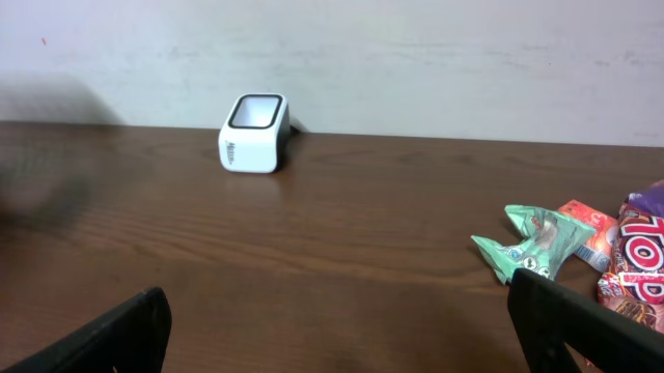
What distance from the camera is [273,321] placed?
28.3 centimetres

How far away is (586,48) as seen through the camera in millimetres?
477

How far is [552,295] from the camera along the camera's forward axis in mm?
75

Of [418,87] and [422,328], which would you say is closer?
[422,328]

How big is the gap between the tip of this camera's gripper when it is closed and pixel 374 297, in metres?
0.221

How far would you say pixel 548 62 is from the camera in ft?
1.629

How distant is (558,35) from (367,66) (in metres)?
0.275

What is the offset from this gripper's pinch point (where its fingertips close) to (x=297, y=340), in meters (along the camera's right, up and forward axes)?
(-0.025, -0.089, 0.173)

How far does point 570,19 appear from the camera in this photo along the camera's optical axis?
0.463m

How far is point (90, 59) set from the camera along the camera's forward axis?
24.91 inches

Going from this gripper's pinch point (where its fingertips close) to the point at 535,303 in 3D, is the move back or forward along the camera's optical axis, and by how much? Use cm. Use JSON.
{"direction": "back", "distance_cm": 1.7}

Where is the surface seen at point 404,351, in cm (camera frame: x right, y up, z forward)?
(5.7, -12.8, 25.6)

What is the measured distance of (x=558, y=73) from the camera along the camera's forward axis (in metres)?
0.501

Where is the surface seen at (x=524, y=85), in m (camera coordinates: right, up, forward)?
(0.304, 0.155, 0.519)

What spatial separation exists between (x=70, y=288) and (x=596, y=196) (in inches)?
23.90

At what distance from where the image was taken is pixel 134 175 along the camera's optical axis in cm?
50.9

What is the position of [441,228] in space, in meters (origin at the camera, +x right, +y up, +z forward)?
(0.128, -0.049, 0.382)

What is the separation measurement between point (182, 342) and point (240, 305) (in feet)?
0.174

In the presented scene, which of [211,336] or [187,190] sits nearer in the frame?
[211,336]

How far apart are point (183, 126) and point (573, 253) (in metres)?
0.666

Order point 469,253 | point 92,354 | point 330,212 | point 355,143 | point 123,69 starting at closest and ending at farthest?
point 92,354 → point 469,253 → point 330,212 → point 355,143 → point 123,69

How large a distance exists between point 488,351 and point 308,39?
486 mm

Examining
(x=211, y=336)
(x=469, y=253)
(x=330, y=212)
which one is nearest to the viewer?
(x=211, y=336)

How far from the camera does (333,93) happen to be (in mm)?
584

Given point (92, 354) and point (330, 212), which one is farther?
point (330, 212)

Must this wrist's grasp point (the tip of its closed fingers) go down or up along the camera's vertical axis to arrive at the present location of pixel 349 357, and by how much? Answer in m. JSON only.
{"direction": "down", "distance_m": 0.096}

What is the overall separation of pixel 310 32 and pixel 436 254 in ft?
1.285
